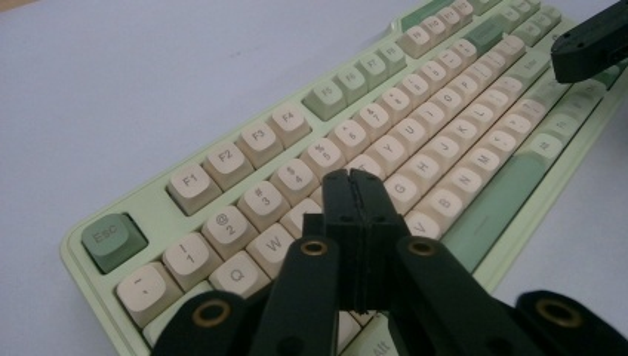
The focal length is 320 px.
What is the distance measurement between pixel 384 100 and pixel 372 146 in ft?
0.10

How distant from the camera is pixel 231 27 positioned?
271mm

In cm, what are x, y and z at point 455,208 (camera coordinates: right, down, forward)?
(6.5, 1.4, 14.8)

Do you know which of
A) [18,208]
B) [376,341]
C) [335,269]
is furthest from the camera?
[18,208]

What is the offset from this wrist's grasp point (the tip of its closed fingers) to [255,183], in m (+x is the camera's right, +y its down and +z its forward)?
(-0.037, -0.005, 0.038)

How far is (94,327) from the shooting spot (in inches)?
5.53

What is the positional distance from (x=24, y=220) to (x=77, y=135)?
0.192 feet

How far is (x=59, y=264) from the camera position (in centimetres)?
15.5

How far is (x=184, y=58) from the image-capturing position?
0.24 meters

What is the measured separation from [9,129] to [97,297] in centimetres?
15.3

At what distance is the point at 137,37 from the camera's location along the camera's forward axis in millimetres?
257

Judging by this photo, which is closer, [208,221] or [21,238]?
[208,221]

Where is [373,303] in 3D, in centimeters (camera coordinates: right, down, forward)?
(1.4, 2.9, 7.5)

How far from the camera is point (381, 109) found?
0.575ft

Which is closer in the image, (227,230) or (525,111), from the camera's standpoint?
(227,230)

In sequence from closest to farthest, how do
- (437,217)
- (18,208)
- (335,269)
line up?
(335,269)
(437,217)
(18,208)

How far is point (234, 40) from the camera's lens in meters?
0.26

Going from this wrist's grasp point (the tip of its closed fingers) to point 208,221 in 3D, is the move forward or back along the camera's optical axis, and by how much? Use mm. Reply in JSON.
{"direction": "forward", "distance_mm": 19}

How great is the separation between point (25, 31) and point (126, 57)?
9.0 cm

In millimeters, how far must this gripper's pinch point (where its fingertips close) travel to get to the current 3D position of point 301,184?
37

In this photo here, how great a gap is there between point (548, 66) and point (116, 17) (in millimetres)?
339

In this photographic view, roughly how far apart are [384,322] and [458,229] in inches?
2.20

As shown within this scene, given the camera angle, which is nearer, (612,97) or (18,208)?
(18,208)

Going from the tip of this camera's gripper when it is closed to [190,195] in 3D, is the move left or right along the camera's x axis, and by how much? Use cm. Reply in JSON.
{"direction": "left", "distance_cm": 6.3}

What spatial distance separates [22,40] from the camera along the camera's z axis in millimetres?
248

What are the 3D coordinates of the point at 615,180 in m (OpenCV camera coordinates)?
(0.187, 0.001, 0.198)

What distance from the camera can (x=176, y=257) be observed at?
12.4 centimetres
